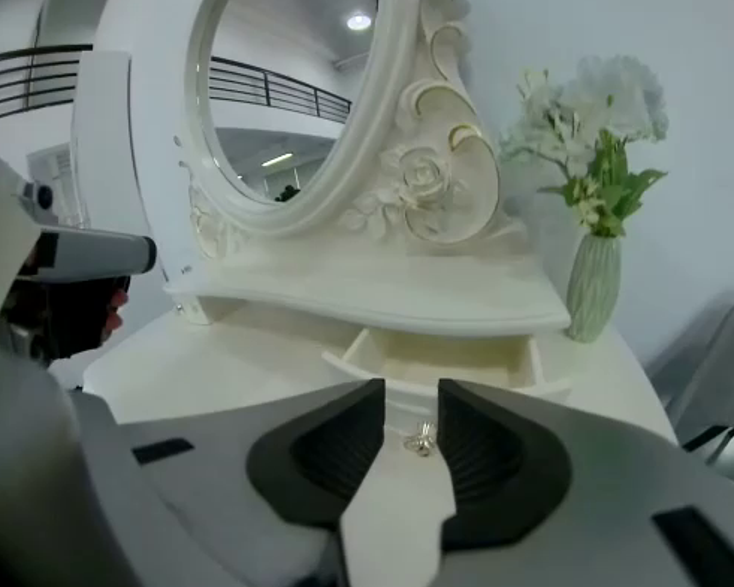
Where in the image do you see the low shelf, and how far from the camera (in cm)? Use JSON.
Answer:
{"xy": [374, 293], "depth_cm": 23.0}

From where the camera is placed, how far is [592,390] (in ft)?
0.492

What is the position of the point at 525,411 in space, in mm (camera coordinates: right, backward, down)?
(57, -68, 47)

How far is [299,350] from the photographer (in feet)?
1.103

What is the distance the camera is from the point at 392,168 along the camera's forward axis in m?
0.242

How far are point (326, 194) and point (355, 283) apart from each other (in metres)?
0.131

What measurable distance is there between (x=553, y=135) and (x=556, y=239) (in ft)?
0.460

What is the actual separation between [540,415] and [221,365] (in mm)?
408

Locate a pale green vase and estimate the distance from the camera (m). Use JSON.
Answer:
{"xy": [594, 283], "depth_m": 0.157}

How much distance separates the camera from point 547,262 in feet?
0.717

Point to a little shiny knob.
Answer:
(422, 442)

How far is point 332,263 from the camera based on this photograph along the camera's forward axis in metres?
0.345

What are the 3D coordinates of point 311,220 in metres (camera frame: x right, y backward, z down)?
(-0.085, -0.327, -0.107)

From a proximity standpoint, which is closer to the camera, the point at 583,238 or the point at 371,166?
the point at 583,238

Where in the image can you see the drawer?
(441,363)

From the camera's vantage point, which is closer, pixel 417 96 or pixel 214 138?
pixel 417 96

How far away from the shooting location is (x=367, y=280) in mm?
265

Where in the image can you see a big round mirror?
[286,60]

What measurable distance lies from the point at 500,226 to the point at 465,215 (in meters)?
0.042

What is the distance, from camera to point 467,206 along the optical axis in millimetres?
225

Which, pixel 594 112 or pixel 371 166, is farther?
pixel 371 166

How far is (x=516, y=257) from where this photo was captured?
224 mm
